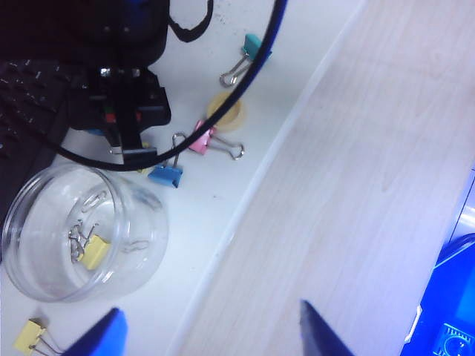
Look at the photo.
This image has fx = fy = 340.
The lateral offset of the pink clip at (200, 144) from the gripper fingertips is 30 millimeters left.
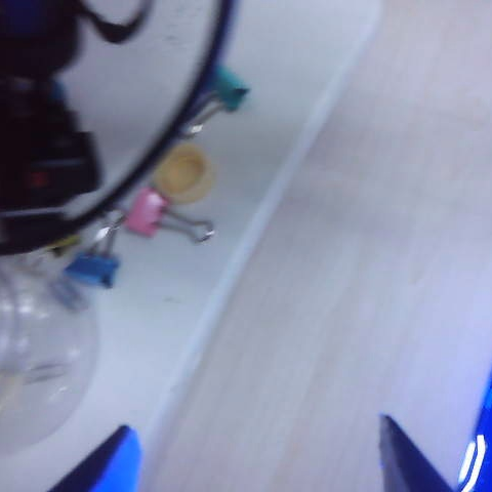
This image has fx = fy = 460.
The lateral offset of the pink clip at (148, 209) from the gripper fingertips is 82 millimeters left.
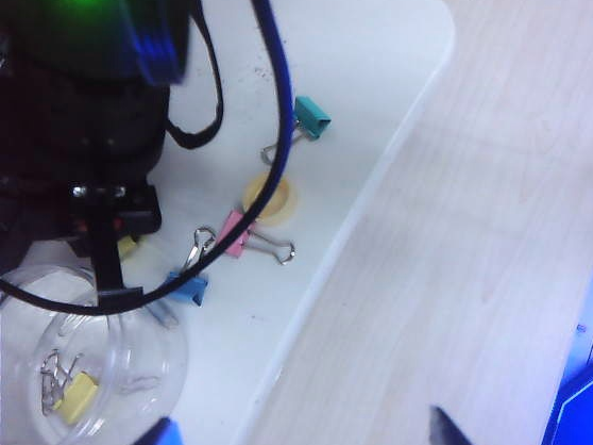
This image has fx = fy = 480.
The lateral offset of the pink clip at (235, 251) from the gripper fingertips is 65 millimeters left.
